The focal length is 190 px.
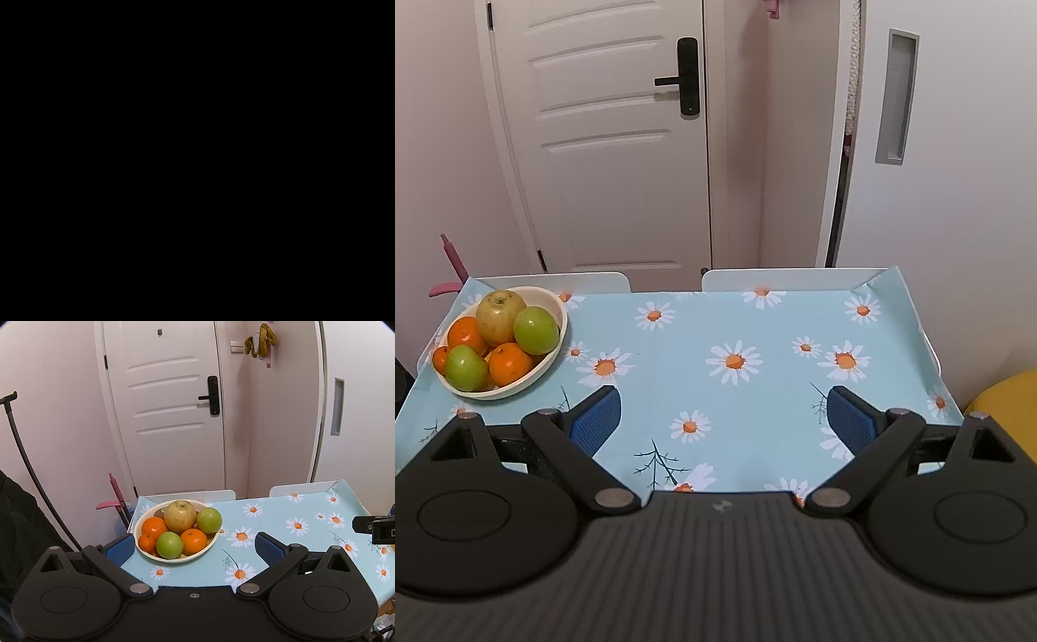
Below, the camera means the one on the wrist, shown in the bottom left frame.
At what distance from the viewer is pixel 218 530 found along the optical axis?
1.261 ft

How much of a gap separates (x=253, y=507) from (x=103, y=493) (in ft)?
3.23

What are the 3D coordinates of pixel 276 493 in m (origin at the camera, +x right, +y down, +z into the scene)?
(0.234, 0.034, 0.516)

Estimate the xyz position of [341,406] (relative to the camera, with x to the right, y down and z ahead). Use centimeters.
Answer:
(47.0, -25.5, 44.1)

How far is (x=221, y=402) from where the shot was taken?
3.896ft

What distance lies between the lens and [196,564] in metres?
0.36

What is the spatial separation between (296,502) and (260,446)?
0.67 m

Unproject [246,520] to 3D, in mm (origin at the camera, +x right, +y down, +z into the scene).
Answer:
(123, 99, 456)

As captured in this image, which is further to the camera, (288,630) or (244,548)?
(244,548)

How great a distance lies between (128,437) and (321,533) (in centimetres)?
132.0

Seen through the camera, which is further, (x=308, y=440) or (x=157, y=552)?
(x=308, y=440)

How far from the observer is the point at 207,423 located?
4.154ft

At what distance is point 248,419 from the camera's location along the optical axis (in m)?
1.25

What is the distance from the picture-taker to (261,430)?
1.03 meters

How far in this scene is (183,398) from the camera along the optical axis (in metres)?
1.18

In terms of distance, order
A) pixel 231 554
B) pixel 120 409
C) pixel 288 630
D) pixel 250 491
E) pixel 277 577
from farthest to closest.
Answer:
pixel 250 491, pixel 120 409, pixel 231 554, pixel 277 577, pixel 288 630

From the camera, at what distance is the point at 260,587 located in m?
0.06

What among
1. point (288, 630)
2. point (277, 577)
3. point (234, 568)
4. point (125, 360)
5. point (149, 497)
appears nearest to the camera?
point (288, 630)

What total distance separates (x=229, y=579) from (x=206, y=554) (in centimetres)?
8.0

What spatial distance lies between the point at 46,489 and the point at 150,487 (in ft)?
3.17

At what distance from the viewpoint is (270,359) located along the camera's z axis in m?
0.64

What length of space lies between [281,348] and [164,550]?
0.81 metres

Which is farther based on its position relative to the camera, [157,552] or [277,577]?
[157,552]
